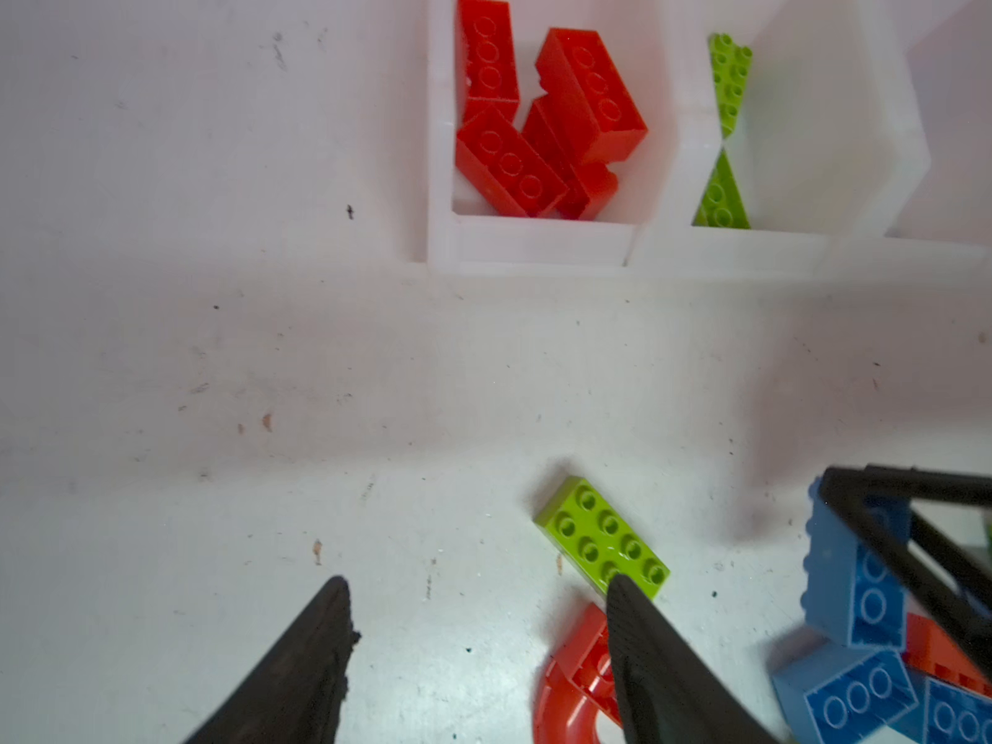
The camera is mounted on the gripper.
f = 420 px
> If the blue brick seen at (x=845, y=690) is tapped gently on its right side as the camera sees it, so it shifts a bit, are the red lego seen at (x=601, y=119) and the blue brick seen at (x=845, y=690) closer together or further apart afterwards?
closer together
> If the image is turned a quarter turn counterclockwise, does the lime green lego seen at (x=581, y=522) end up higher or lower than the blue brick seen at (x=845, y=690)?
lower
